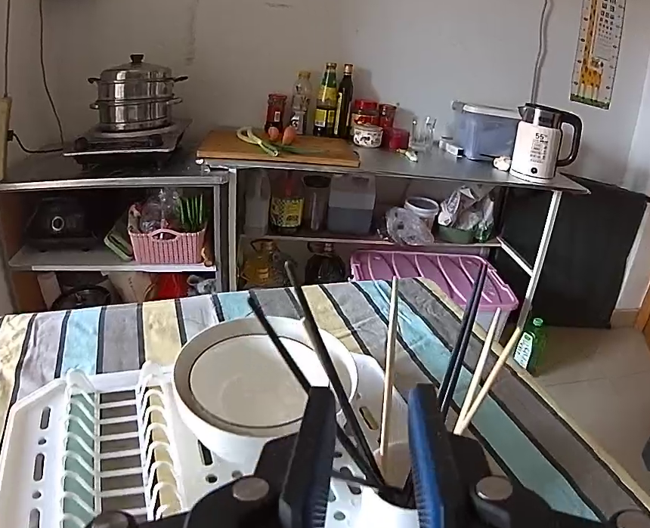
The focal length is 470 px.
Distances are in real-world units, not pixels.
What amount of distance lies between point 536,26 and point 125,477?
1.91m

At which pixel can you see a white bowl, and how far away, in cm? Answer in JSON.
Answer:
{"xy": [255, 387], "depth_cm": 39.9}

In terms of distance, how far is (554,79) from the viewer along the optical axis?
162.7 centimetres

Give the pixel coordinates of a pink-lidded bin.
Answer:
[443,278]

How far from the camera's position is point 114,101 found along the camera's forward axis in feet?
3.91

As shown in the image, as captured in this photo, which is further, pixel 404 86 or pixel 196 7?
pixel 404 86

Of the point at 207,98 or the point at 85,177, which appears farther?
the point at 207,98

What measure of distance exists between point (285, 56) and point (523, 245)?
1.11 m

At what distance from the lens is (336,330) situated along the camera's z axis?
57.4 cm

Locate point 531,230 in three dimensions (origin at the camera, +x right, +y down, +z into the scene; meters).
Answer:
(0.764, -0.131, 1.606)

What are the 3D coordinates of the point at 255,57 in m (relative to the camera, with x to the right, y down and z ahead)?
(-0.253, -0.716, 1.492)

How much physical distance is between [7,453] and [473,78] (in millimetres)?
1754

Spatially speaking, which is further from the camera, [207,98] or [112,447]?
[207,98]

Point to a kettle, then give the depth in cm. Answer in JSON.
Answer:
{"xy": [541, 141], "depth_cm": 126.7}

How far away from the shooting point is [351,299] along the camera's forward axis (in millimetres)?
645

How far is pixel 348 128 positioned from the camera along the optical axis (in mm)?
1586

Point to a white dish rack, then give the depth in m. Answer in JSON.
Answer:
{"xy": [44, 477], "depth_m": 0.320}

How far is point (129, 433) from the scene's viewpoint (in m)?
0.39

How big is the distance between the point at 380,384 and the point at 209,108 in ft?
4.43

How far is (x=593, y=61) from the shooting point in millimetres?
1599

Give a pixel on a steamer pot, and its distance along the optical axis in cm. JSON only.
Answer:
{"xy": [137, 96], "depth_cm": 120.4}

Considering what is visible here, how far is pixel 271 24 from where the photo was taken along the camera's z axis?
145.0 cm
